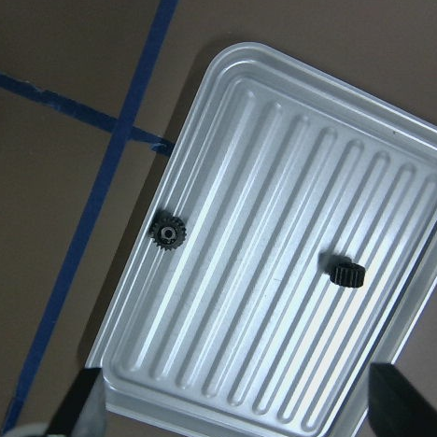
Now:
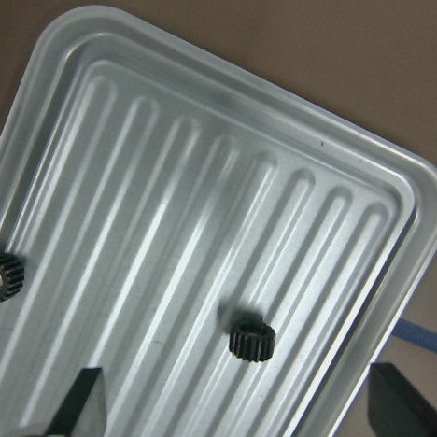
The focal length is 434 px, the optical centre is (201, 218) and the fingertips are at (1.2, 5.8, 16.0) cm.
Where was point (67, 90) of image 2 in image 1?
[220, 100]
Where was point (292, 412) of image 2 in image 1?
[372, 329]
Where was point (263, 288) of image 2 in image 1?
[353, 238]
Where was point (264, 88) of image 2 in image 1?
[358, 95]
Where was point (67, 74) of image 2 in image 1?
[219, 89]
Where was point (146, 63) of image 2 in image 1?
[274, 79]
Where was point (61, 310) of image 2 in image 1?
[209, 256]
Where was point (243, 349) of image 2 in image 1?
[344, 278]
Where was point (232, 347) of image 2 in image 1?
[334, 279]
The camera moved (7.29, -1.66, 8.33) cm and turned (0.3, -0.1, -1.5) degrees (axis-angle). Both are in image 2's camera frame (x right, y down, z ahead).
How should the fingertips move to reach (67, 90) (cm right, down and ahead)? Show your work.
In image 1: (220, 100)
Lens distortion: small
Without the rotation = (220, 100) rotated by (-0.3, 0.1, 1.5) degrees = (224, 103)
Parallax in x = 224 − 67 = 157 px
Pixels from centre = 224 − 201 = 23 px
Depth = (focal length × move right − pixels from centre × move ahead) ÷ parallax = (434 × 7.29 − 23 × 8.33) ÷ 157 = (3163.86 − 191.59) ÷ 157 = 2972.27 ÷ 157 = 18.9 cm
Right of the camera = (x − centre x) × depth ÷ focal length = (67 − 201) × 18.9 ÷ 434 = -5.8 cm
Down from the camera = (y − centre y) × depth ÷ focal length = (90 − 218) × 18.9 ÷ 434 = -5.6 cm
Offset = (right, down, depth) − fingertips = (-5.8, -5.6, 18.9) − (1.2, 5.8, 16.0) = (-7.0, -11.4, 2.9) cm
If I closed now, would that point be between the fingertips? no
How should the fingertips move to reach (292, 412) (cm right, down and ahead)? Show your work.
In image 1: (372, 329)
Lens distortion: small
Without the rotation = (372, 329) rotated by (-0.3, 0.1, 1.5) degrees = (370, 336)
Parallax in x = 370 − 292 = 78 px
Pixels from centre = 370 − 201 = 169 px
Depth = (focal length × move right − pixels from centre × move ahead) ÷ parallax = (434 × 7.29 − 169 × 8.33) ÷ 78 = (3163.86 − 1407.77) ÷ 78 = 1756.09 ÷ 78 = 22.5 cm
Right of the camera = (x − centre x) × depth ÷ focal length = (292 − 201) × 22.5 ÷ 434 = 4.7 cm
Down from the camera = (y − centre y) × depth ÷ focal length = (412 − 218) × 22.5 ÷ 434 = 10.1 cm
Offset = (right, down, depth) − fingertips = (4.7, 10.1, 22.5) − (1.2, 5.8, 16.0) = (3.5, 4.3, 6.5) cm
If I closed now, would that point be between the fingertips? no
